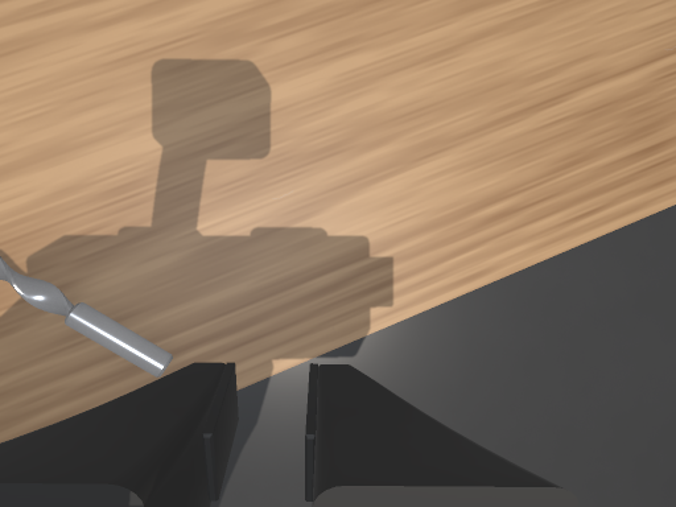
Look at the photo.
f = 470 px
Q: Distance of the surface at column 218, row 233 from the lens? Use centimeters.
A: 22.4 cm from the camera.
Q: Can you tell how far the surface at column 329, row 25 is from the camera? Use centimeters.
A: Maybe 22.5 cm.
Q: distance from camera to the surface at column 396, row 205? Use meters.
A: Roughly 0.235 m from the viewpoint.
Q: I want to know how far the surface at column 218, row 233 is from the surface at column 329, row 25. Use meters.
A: About 0.114 m, straight-line.
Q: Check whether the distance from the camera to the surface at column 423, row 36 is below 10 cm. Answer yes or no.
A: no
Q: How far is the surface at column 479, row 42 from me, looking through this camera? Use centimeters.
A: 23.6 cm from the camera.
